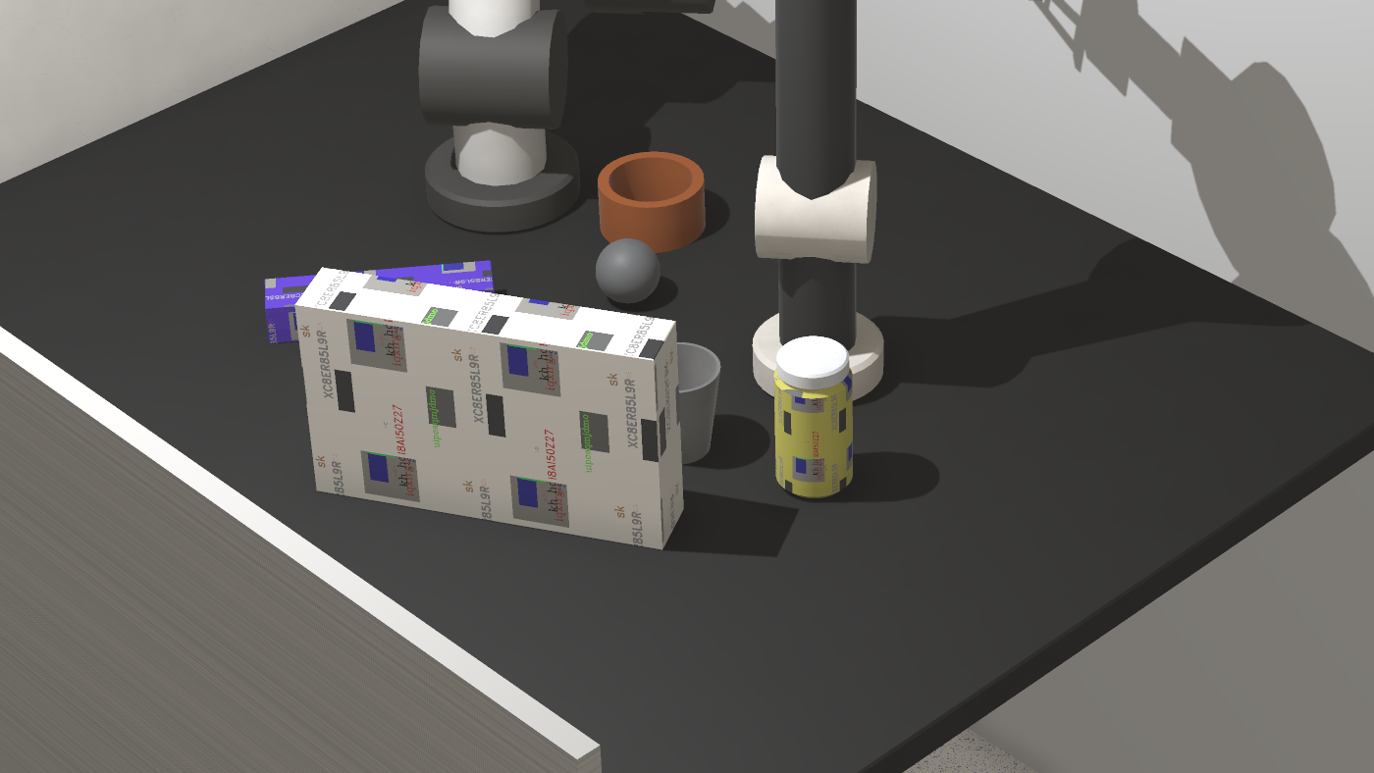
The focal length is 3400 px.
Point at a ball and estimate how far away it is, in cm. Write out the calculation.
Location: (627, 271)
Endpoints: (596, 270), (660, 270)
Apparent size = 660 - 596 = 64 px
Physical size ≈ 5.5 cm
Depth = focal length · physical size / apparent size = 3400 · 5.5 / 64 = 292.2 cm
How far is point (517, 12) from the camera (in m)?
3.009
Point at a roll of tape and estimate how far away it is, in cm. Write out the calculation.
Location: (652, 200)
Endpoints: (599, 204), (704, 200)
Apparent size = √((704 - 599)² + (204 - 200)²) = 105 px
Physical size ≈ 9.4 cm
Depth = focal length · physical size / apparent size = 3400 · 9.4 / 105 = 304.4 cm
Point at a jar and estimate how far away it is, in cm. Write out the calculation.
Location: (814, 417)
Endpoints: (813, 336), (813, 497)
Apparent size = 497 - 336 = 161 px
Physical size ≈ 13.1 cm
Depth = focal length · physical size / apparent size = 3400 · 13.1 / 161 = 276.6 cm
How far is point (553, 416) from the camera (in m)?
2.646
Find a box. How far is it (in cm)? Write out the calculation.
Location: (493, 406)
Endpoints: (303, 379), (680, 437)
Apparent size = √((680 - 303)² + (437 - 379)²) = 381 px
Physical size ≈ 30.6 cm
Depth = focal length · physical size / apparent size = 3400 · 30.6 / 381 = 273.1 cm
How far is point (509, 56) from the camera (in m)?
3.001
